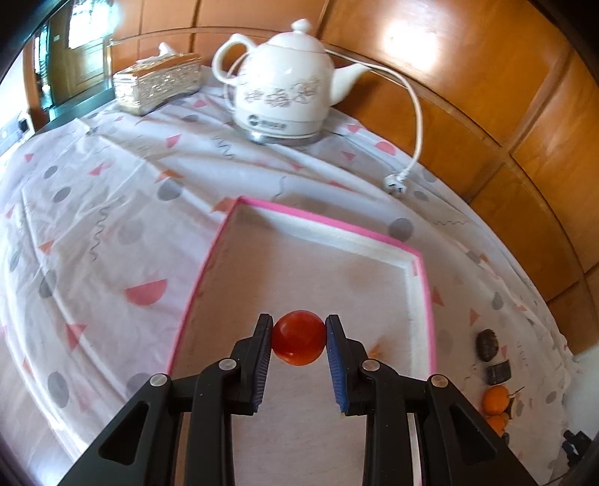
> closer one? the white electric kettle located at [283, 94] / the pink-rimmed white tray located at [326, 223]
The nearer to the camera, of the white electric kettle located at [283, 94] and the pink-rimmed white tray located at [326, 223], is the pink-rimmed white tray.
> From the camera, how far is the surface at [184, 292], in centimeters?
The surface at [184, 292] lies at roughly 17 cm from the camera.
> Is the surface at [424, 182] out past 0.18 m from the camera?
yes
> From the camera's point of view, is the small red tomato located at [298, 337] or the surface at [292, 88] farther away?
Depth comparison of the surface at [292, 88] and the small red tomato located at [298, 337]: the farther is the surface at [292, 88].
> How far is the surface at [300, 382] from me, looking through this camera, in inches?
The distance between the lens and the surface at [300, 382] is 6 in.
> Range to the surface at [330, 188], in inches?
From where the picture was taken, the surface at [330, 188] is about 10 in away.
